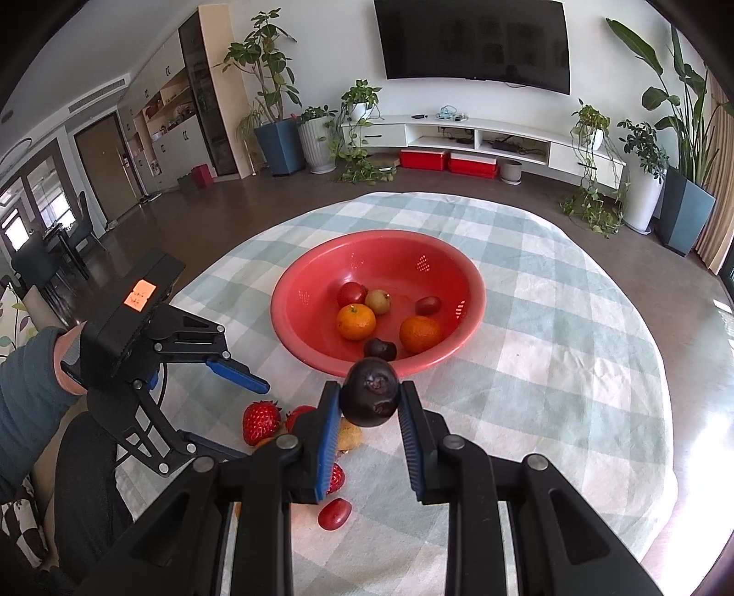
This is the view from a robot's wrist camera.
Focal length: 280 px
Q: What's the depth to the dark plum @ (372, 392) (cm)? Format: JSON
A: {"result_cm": 10.6}
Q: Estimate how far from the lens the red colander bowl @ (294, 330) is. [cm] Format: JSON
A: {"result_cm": 23.6}
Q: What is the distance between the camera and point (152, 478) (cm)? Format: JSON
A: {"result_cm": 18.4}
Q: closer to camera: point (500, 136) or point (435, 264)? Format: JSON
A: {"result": "point (435, 264)"}
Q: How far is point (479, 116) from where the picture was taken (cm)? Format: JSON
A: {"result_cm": 155.1}
